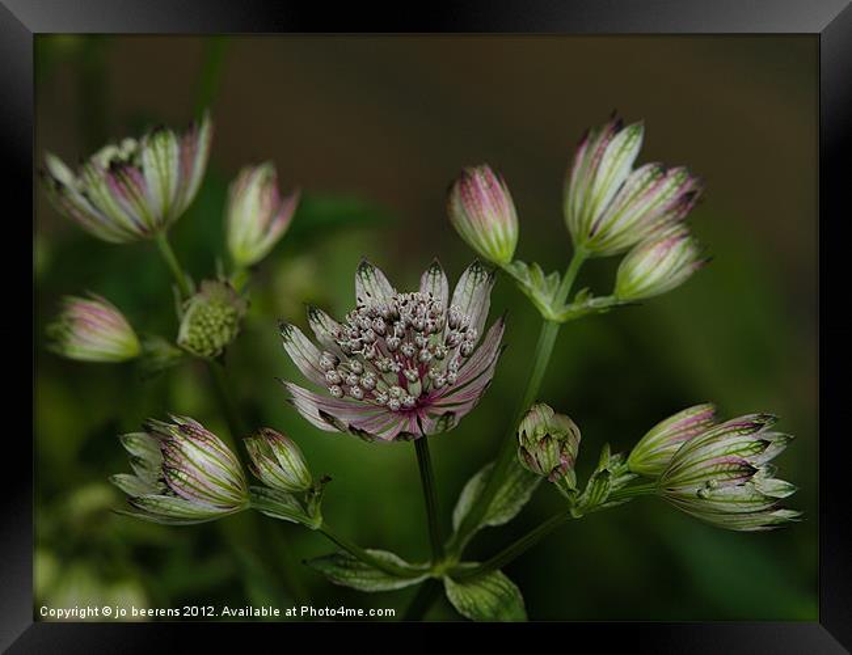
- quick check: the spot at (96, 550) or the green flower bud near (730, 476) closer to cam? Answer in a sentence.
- It's the green flower bud near (730, 476).
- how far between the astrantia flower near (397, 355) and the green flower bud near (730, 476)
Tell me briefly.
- Just about 2.1 in.
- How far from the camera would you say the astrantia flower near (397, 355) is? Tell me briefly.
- Looks like 8.8 in.
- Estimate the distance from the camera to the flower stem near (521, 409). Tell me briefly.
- Maybe 8.6 in.
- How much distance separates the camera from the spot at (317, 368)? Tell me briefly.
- Depth: 8.8 in.
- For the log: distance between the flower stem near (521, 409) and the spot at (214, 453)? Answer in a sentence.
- I'd say 1.8 in.
